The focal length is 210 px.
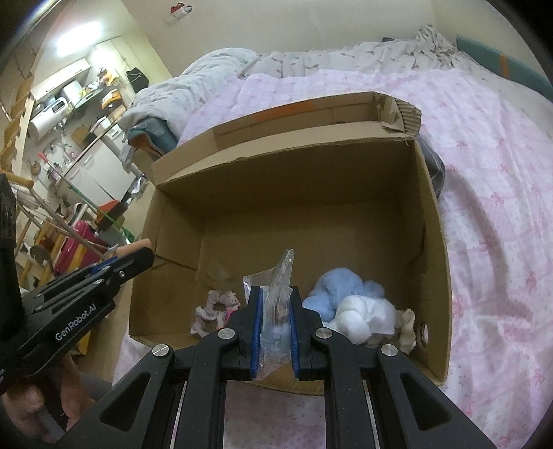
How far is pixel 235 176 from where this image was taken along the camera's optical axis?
206 millimetres

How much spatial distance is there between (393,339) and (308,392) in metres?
0.093

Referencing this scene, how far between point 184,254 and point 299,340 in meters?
0.235

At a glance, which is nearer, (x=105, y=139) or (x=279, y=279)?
(x=279, y=279)

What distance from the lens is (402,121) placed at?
0.156 meters

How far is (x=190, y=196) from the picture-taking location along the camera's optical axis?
24.4 centimetres

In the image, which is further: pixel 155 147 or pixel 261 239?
pixel 155 147

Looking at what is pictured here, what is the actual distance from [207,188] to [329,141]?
14.2 centimetres

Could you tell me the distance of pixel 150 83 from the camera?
2.133 metres

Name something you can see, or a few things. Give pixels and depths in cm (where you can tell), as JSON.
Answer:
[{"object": "bed", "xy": [501, 207]}, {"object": "pink-and-white scrunchie", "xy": [216, 311], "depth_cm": 25.0}, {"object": "clear plastic bag", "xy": [277, 311]}]

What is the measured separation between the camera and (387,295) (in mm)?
190

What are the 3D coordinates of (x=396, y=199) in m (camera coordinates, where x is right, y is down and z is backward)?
(0.138, -0.046, -0.209)

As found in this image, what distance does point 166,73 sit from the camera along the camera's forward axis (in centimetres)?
233.1

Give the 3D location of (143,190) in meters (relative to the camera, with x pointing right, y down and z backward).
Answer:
(-1.399, -0.521, -1.919)

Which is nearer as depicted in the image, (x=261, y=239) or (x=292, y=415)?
(x=292, y=415)

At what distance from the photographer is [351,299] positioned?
0.410ft

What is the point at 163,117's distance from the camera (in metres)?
0.422

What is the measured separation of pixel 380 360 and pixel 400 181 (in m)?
0.180
